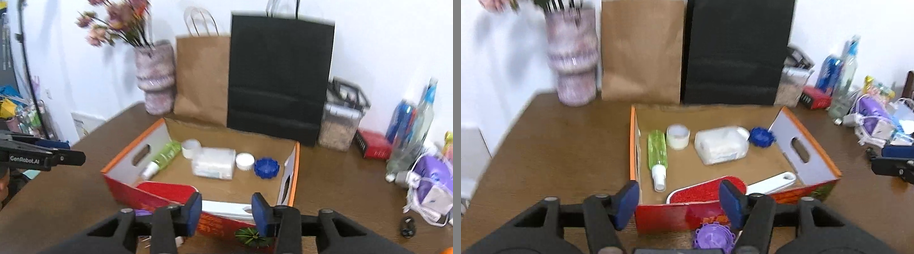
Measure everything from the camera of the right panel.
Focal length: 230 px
Say how far the blue round lid at pixel column 762, row 137 is from the green spray bottle at pixel column 657, row 152. Reply in plain English. -> approx 22.5 cm
From where the camera stands, is the green spray bottle at pixel column 657, row 152 or the brown bag at pixel column 642, row 48 closer? Reply in plain English. -> That's the green spray bottle.
Report the longest visible dimension of the white plastic jug at pixel column 722, row 146. Reply in plain English. -> 10.2 cm or so.
I'm about to grab the white tape roll at pixel column 678, row 136. How wide is it? Reply in plain English. -> Approximately 4.3 cm.
How much is the width of the white plastic jug at pixel column 722, row 146? Reply in plain English. -> Close to 6.7 cm.
